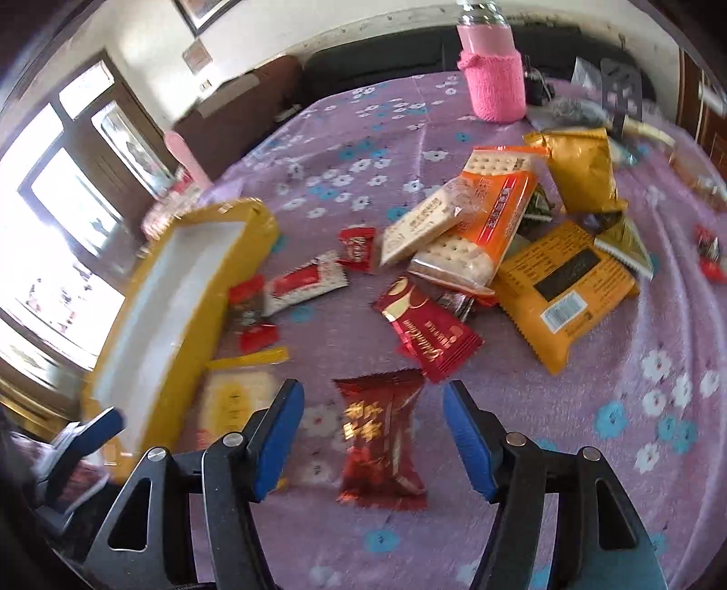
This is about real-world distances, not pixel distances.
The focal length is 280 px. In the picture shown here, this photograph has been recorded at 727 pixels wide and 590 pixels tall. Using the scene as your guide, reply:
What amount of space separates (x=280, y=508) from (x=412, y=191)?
278mm

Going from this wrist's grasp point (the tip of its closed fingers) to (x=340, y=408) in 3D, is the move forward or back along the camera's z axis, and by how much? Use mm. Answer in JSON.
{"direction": "forward", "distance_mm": 37}

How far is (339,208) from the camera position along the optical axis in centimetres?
26.7

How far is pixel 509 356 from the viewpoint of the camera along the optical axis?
0.490 feet

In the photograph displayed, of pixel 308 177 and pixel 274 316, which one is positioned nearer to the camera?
pixel 274 316

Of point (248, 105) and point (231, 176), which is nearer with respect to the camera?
point (231, 176)

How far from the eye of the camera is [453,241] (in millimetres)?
170

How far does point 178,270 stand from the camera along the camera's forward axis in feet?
1.046

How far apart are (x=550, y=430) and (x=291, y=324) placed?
0.192m

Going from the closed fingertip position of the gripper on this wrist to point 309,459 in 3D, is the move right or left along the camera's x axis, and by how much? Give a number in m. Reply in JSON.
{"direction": "left", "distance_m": 0.039}

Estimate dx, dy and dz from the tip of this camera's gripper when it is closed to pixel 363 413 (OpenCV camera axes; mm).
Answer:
(-5, 14, 3)

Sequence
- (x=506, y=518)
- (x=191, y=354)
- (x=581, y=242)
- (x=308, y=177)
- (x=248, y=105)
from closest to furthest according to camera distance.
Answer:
(x=506, y=518)
(x=581, y=242)
(x=191, y=354)
(x=308, y=177)
(x=248, y=105)

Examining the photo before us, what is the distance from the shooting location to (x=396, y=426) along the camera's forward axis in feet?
0.416

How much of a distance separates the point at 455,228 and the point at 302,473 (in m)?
0.184

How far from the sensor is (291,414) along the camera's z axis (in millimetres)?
97

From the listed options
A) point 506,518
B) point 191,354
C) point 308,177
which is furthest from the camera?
point 308,177

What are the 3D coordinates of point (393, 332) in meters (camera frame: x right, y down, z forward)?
(0.015, 0.014, 0.182)

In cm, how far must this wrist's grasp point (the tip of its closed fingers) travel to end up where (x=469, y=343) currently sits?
6.0

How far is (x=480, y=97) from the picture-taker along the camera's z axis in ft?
0.851

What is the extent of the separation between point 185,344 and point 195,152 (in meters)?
1.286

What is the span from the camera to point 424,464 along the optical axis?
135 mm

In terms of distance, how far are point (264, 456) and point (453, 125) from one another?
38.0 centimetres

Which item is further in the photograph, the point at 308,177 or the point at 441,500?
the point at 308,177

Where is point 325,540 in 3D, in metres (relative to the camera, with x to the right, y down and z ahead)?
(-0.027, 0.135, 0.123)

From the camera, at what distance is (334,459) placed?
15.0 cm

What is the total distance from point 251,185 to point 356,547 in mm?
409

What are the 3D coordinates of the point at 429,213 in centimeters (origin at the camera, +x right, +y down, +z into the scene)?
(3.9, -6.6, 17.6)
